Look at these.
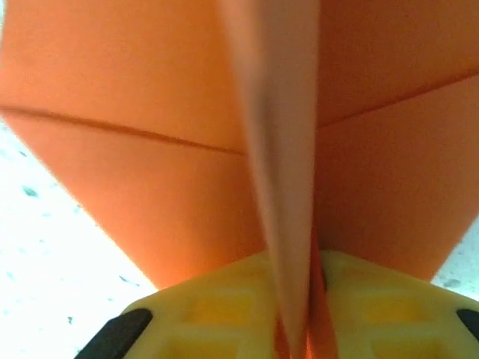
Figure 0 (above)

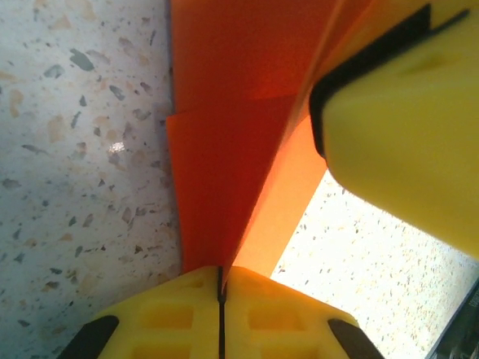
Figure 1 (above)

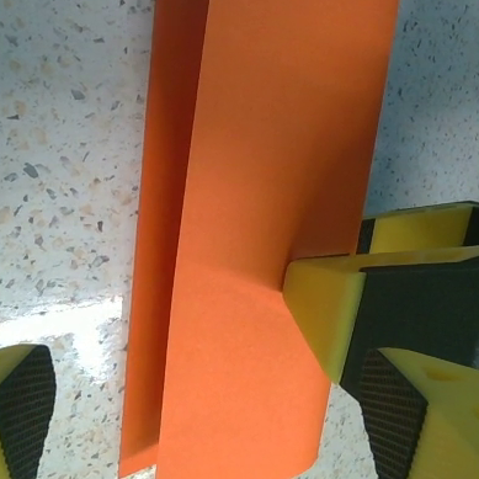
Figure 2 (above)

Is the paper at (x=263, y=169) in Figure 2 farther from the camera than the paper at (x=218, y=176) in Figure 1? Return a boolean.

true

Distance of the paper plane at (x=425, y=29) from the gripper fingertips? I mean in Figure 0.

approx. 2.4 inches

